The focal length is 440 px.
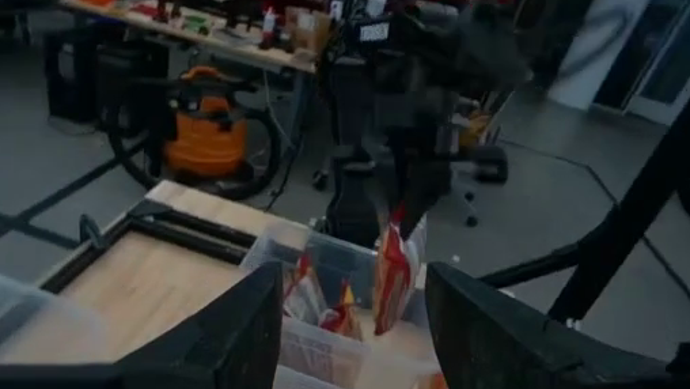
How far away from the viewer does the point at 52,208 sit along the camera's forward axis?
1951 millimetres

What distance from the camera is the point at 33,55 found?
3445 mm

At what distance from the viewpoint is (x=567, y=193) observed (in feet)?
12.723

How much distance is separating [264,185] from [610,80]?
502.2 centimetres

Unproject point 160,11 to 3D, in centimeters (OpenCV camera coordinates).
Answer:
(-121.2, -120.0, 285.7)

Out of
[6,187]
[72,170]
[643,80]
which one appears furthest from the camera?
[643,80]

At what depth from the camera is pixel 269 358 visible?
8.8cm

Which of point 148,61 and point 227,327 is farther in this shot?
point 148,61

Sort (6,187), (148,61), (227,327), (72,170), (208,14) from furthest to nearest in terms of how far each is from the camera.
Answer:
(208,14) > (148,61) > (72,170) > (6,187) > (227,327)

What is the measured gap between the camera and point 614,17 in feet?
17.258

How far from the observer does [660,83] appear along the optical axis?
5.584 m

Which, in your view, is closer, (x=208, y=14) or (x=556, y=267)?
(x=556, y=267)

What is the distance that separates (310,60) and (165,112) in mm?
999

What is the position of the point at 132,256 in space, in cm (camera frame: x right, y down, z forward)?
(-34.1, 9.9, 68.3)

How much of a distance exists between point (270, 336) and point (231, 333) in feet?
0.078

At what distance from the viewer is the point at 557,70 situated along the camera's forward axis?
225.38 inches

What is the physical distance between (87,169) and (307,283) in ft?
7.197

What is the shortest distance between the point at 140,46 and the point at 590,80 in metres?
5.171

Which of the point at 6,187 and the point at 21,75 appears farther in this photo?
the point at 21,75

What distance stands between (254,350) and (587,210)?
4.131m

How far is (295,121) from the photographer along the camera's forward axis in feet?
9.939

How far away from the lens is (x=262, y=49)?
9.223 feet

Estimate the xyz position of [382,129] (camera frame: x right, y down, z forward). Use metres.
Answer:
(0.037, -0.064, 0.447)
